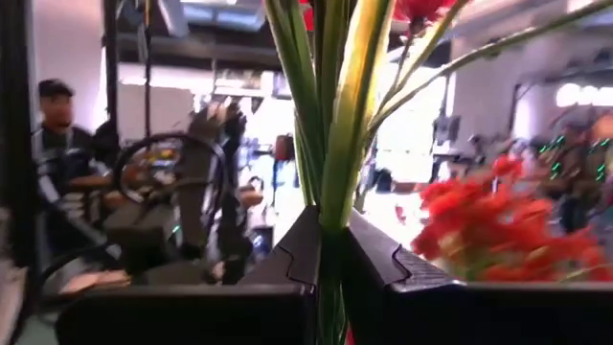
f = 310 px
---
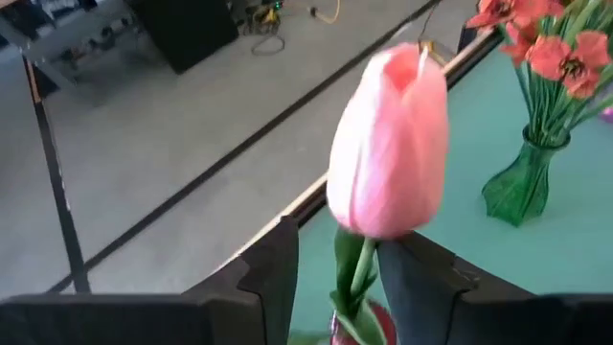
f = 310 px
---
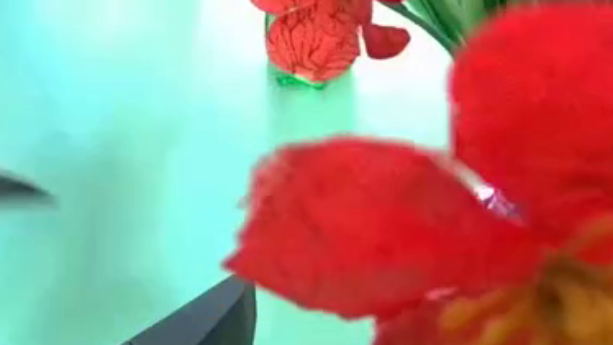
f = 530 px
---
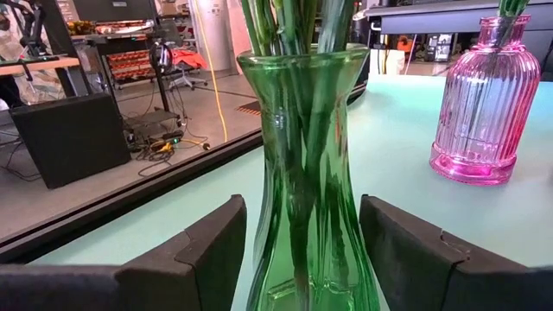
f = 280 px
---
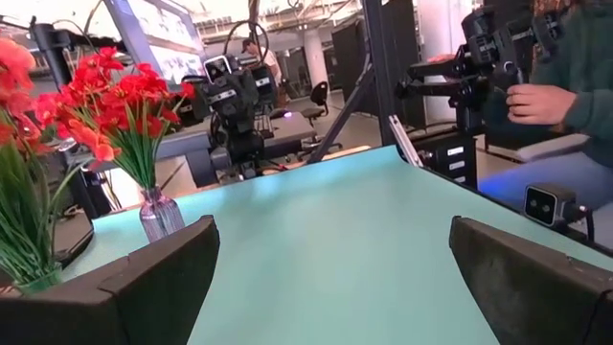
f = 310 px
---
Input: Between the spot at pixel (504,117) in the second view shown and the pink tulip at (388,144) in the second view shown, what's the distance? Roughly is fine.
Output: roughly 18 inches
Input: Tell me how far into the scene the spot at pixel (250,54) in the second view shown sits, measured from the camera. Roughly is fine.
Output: The spot at pixel (250,54) in the second view shown sits about 92 inches away.
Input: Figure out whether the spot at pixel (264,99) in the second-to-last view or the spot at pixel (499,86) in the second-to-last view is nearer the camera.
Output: the spot at pixel (264,99) in the second-to-last view
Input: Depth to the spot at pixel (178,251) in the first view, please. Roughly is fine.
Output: Roughly 14 inches from the viewpoint.
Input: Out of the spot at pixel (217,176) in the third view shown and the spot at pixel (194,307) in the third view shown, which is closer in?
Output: The spot at pixel (194,307) in the third view shown is nearer.
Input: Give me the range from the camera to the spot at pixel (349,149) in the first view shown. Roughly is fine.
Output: Roughly 3 inches from the viewpoint.
